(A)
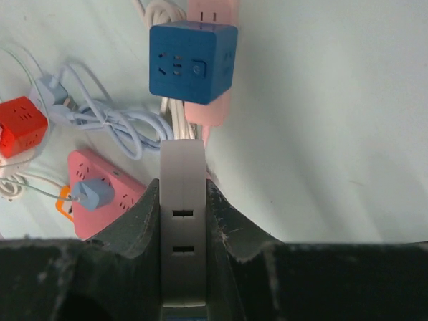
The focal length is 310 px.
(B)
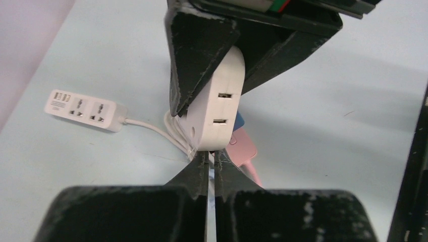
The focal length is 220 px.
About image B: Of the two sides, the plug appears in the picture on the left.
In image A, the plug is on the left.
